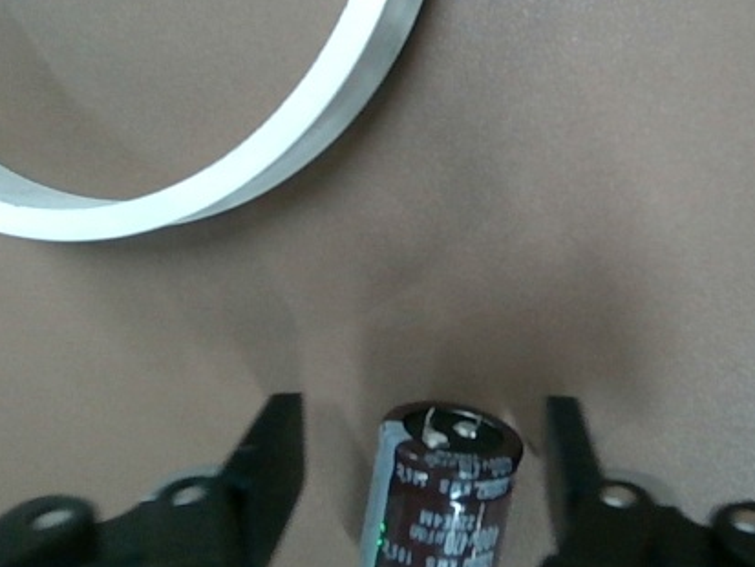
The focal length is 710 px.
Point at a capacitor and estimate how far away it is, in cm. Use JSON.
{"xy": [446, 461], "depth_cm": 13.9}
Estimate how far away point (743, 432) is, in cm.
15.3
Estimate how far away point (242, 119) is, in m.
0.169
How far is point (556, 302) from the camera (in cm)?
15.8
